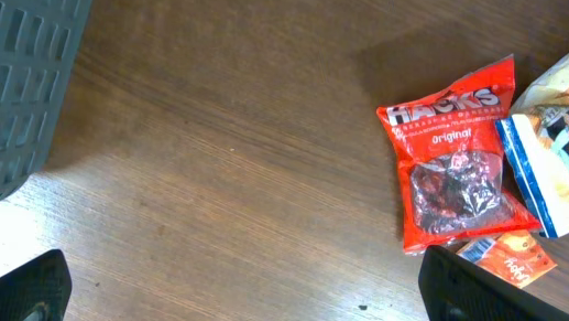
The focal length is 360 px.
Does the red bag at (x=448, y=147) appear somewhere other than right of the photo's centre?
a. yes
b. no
b
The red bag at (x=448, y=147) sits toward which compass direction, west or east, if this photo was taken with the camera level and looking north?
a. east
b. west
a
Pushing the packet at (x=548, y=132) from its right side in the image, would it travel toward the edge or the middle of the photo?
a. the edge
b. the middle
b
